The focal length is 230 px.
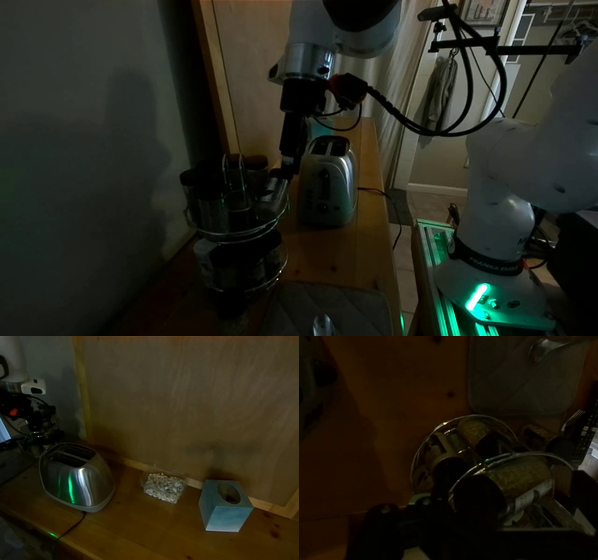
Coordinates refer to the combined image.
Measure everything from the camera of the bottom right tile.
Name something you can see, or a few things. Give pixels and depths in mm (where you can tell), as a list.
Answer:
- remote [594,416]: 406 mm
- clear glass container [522,476]

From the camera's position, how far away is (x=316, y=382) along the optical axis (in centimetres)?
21.2

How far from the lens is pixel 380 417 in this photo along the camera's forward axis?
31.9 centimetres

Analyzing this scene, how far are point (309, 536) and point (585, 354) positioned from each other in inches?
19.81

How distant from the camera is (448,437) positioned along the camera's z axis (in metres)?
0.323

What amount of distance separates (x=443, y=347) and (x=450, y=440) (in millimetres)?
124

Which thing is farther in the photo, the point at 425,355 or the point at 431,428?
the point at 431,428

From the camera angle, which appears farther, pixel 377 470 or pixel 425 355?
pixel 377 470

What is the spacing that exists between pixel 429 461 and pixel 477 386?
13.5 centimetres

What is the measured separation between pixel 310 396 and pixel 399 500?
224 mm

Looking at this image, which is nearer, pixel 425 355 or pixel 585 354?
pixel 425 355

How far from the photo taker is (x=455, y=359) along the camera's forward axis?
0.314m

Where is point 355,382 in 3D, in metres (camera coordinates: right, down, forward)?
(-0.113, -0.082, 0.293)

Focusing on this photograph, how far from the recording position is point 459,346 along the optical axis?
30.9 centimetres

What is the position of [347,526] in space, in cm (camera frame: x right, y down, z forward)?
(-14.7, 11.4, 34.6)

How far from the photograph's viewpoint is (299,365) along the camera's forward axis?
0.614 ft

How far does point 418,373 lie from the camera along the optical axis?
30.9 cm

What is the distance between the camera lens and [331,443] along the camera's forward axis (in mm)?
316
